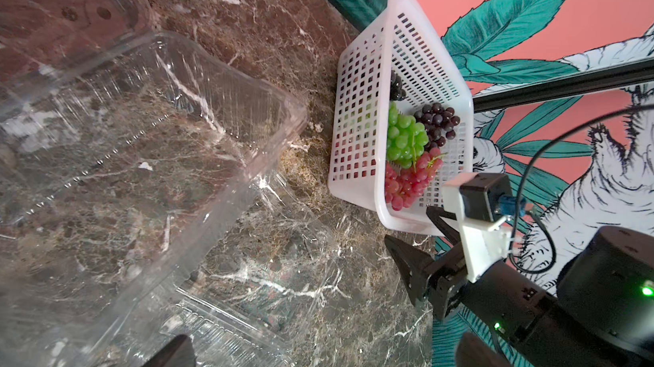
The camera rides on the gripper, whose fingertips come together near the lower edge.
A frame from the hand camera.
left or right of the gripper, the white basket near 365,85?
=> right
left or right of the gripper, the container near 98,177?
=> left
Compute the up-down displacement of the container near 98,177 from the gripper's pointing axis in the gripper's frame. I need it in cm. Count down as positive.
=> -1.4
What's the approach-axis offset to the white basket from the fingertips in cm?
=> 27.5
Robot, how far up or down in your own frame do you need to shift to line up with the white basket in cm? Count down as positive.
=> -5.3
